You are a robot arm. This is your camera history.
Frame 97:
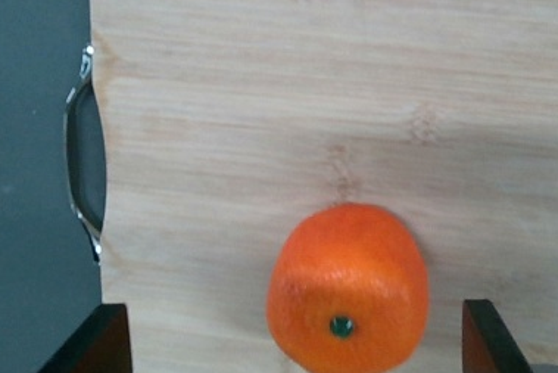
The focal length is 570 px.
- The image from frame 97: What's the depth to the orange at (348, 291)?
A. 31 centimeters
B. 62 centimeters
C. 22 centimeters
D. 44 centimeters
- C
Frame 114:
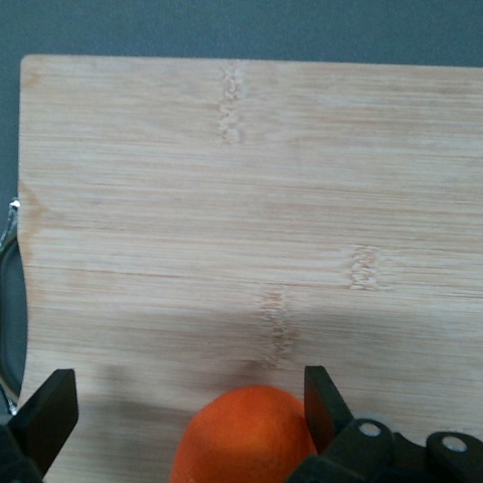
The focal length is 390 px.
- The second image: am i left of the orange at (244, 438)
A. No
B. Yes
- B
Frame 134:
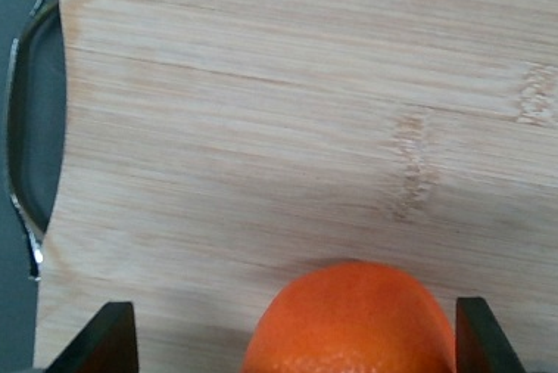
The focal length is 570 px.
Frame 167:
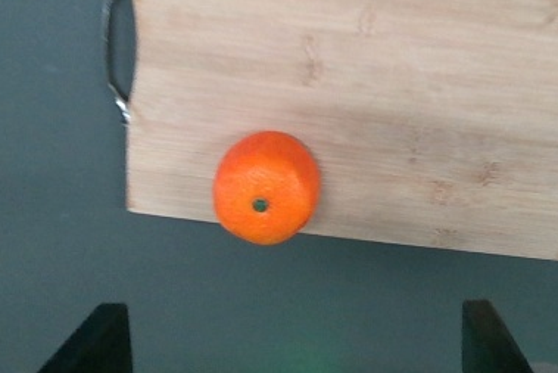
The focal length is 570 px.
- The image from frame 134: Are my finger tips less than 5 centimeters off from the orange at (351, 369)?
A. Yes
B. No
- A
